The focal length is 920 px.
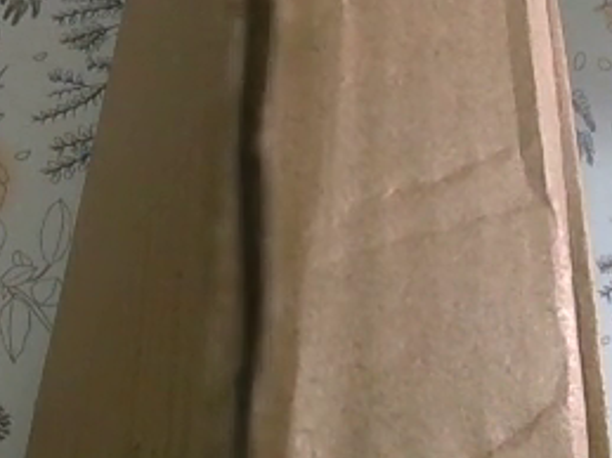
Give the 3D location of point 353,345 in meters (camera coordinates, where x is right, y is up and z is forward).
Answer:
(0.005, -0.011, 0.090)

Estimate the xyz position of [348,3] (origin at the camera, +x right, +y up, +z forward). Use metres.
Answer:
(0.005, 0.027, 0.110)

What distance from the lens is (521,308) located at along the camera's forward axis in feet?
0.318

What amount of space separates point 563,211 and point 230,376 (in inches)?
1.76

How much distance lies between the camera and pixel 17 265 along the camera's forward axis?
0.260 metres

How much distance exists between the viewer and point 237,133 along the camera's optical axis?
99 mm

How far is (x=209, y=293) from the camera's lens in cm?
9.3

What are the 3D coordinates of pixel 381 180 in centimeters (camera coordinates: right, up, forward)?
(0.8, 0.5, 9.9)

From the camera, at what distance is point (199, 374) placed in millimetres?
90

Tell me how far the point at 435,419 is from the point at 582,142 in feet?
0.873

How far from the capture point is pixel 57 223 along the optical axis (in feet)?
0.883

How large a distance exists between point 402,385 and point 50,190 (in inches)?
8.04

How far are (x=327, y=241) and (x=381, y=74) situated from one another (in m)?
0.024

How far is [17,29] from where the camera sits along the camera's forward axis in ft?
0.977

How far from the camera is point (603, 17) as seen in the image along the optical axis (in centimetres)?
37.2

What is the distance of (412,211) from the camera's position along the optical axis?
0.323 feet

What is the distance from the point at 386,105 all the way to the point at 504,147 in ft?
0.049
